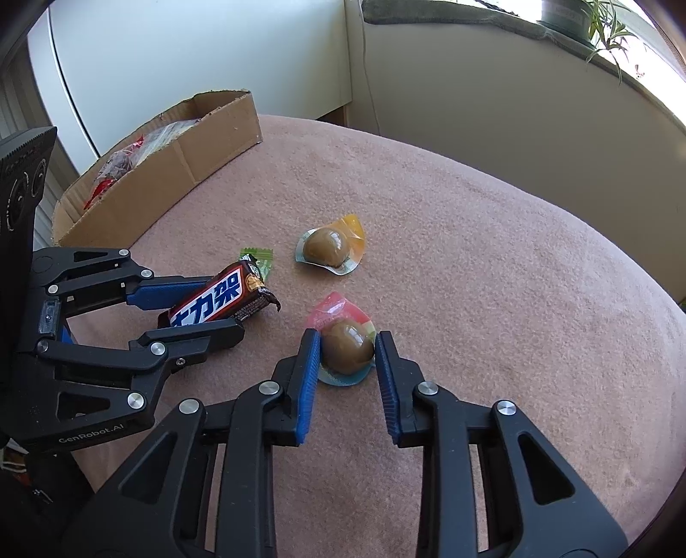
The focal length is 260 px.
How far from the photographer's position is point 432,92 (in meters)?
0.473

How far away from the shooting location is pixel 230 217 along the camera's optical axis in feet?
0.644

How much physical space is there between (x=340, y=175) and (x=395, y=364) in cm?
16.8

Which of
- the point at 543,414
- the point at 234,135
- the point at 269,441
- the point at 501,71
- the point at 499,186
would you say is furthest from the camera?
the point at 501,71

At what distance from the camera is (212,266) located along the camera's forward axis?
16.9 cm

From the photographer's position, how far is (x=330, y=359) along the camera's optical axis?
4.65 inches

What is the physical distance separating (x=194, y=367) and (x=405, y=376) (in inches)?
4.58

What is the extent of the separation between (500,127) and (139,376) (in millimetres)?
648

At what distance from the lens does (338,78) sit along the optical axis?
55.4cm

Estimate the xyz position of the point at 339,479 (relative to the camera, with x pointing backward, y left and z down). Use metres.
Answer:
(-0.093, 0.002, 0.095)

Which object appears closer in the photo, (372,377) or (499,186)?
(372,377)

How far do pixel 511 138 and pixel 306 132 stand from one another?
0.451 m

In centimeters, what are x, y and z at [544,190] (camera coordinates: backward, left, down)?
(-45.3, -45.2, -18.4)

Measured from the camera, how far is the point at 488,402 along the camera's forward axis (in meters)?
0.107

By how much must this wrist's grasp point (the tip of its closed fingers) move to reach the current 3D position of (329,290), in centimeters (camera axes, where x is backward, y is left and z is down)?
(-2.3, 1.0, -2.6)

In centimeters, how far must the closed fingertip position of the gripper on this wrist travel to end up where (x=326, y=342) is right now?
1.4

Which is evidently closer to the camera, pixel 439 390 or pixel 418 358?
pixel 439 390

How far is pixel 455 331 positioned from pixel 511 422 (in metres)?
0.077

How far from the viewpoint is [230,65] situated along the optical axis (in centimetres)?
32.9

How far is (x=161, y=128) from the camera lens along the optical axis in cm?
24.0

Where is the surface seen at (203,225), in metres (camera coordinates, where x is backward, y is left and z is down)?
(-0.194, 0.116, -0.037)

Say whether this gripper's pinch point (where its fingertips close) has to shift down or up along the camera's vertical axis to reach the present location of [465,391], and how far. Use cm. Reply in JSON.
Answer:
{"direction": "down", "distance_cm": 2.4}

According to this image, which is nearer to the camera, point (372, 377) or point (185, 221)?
point (372, 377)

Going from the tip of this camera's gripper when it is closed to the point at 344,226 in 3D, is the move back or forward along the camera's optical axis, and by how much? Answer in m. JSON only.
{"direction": "forward", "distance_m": 0.036}

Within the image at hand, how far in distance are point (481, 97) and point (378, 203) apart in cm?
46.6

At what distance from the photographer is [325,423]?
0.361 ft

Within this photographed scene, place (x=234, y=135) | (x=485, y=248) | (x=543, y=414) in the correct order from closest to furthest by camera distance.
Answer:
1. (x=543, y=414)
2. (x=485, y=248)
3. (x=234, y=135)
